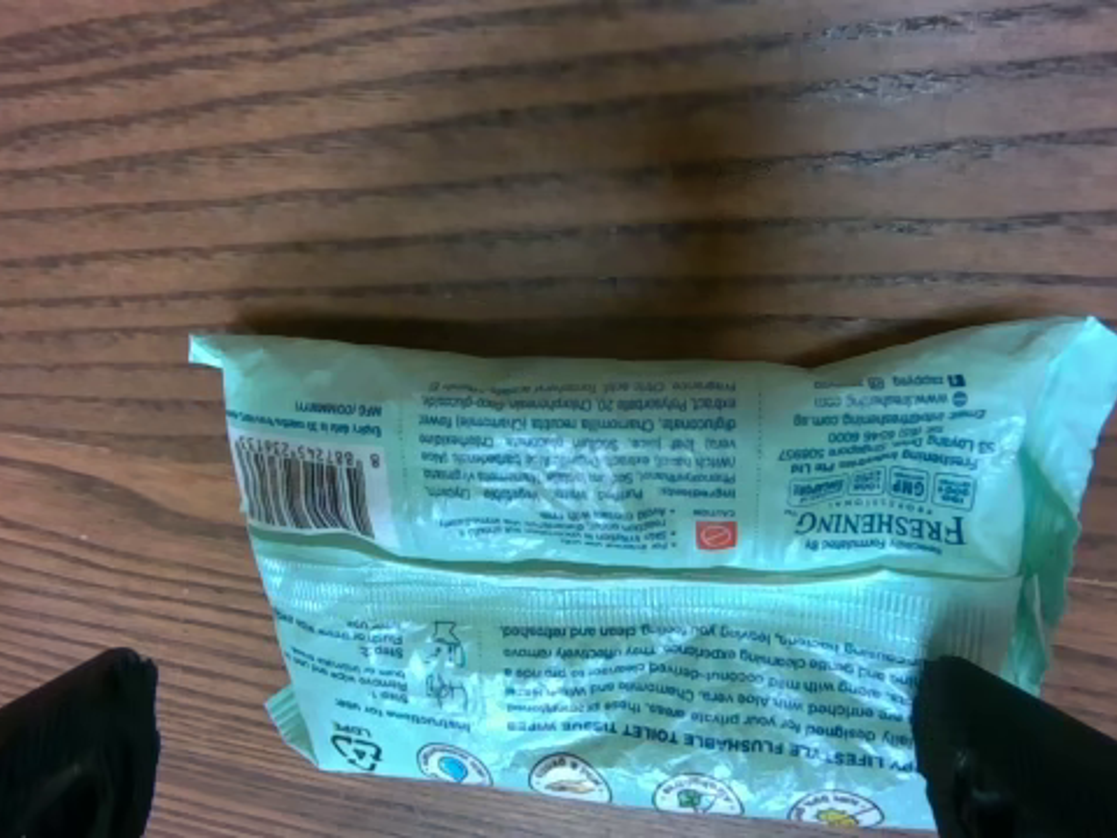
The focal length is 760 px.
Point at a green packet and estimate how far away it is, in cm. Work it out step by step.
Location: (624, 566)
Endpoints: (266, 587), (1066, 572)
Apparent span = √((1066 - 266)² + (587 - 572)²) = 800 px
Real span ≈ 11.1 cm
Distance = focal length × real span / apparent span = 760 × 11.1 / 800 = 10.5 cm
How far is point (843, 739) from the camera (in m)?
0.10
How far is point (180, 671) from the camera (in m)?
0.16
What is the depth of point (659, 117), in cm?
10.7
